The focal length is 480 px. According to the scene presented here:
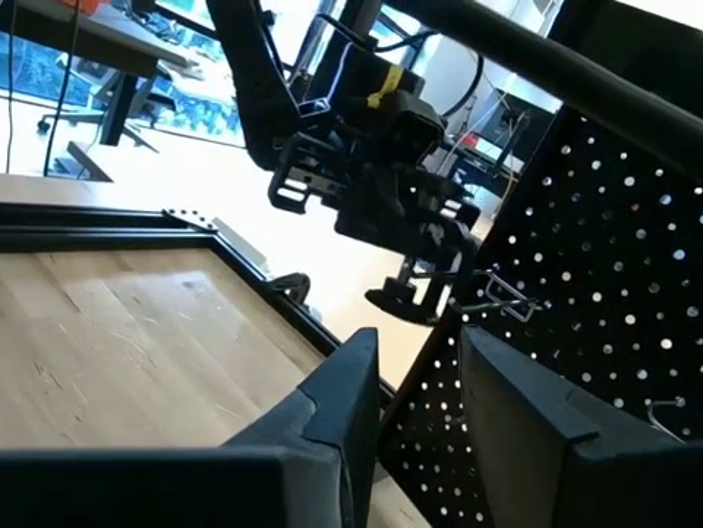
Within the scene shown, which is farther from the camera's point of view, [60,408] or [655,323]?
[60,408]

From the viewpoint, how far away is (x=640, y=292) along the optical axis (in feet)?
0.977

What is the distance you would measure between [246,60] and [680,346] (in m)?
0.378

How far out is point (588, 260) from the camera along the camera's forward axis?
0.321 meters

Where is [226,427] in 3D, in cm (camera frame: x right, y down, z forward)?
(-11.1, 14.6, 42.9)

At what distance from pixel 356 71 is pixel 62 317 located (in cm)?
35.4

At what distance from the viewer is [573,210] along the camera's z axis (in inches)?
12.95

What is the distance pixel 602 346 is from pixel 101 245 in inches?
21.64

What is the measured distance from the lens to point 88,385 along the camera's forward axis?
40.5 centimetres

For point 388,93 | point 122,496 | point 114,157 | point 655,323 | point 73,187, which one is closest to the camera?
point 122,496

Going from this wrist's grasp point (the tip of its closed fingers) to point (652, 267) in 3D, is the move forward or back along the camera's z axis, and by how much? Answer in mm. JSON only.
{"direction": "forward", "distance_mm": 185}

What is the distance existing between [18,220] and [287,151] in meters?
0.389

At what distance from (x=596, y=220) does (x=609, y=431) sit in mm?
298

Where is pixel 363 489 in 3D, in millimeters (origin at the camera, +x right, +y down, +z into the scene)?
(2, 38, 79)

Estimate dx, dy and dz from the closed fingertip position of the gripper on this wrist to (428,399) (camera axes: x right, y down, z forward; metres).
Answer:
(0.051, 0.100, 0.304)

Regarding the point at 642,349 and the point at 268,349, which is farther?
the point at 268,349

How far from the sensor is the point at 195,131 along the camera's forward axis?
3247 mm

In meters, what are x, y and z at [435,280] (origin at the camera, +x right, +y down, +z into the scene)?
(0.065, 0.013, 0.357)

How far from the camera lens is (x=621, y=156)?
12.16 inches

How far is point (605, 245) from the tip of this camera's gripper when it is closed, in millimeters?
260

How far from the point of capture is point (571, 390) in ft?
0.231

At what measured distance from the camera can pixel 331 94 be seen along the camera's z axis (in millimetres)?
407

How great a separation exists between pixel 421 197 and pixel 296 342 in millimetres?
308

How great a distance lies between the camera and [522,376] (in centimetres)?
7.6

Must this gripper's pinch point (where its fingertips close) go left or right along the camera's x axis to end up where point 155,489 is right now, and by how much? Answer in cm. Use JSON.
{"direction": "left", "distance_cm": 3.2}

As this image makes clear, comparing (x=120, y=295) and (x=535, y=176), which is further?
(x=120, y=295)

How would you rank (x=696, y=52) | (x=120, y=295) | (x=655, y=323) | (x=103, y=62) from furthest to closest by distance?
(x=103, y=62)
(x=120, y=295)
(x=655, y=323)
(x=696, y=52)
